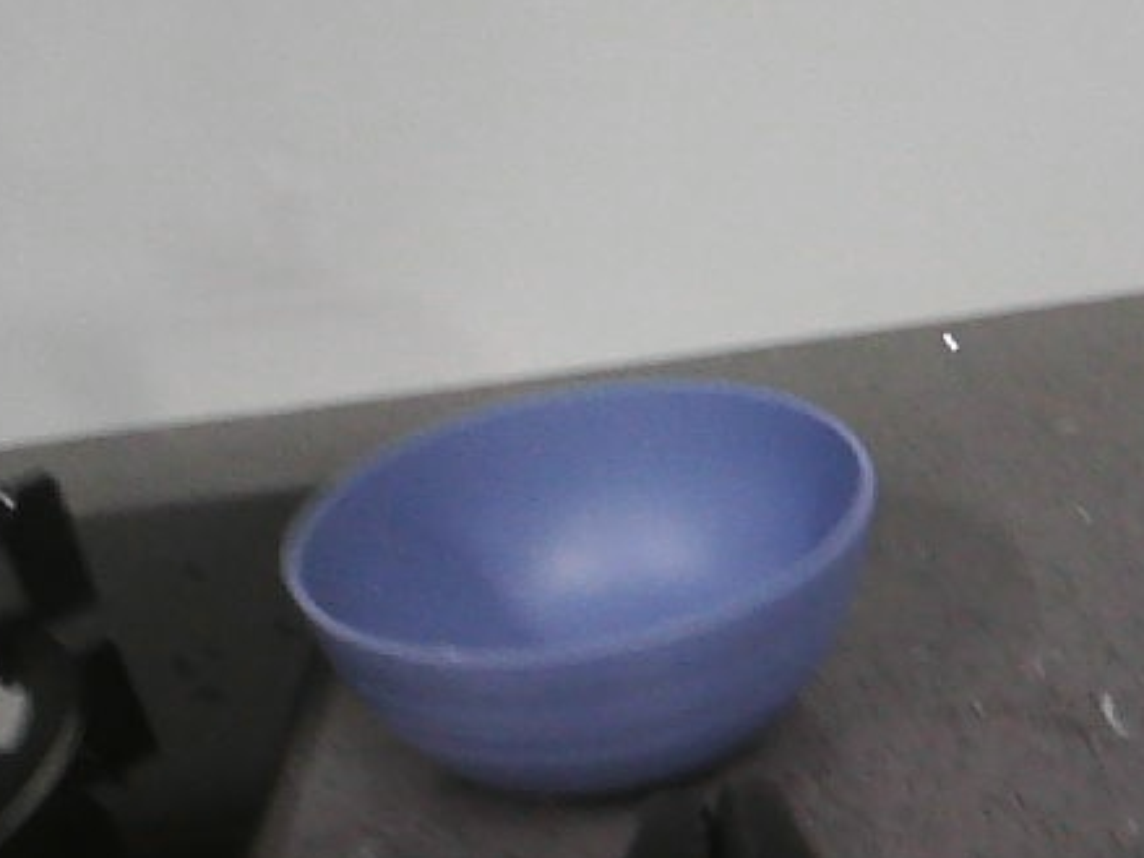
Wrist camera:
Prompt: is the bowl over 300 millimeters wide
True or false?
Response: False

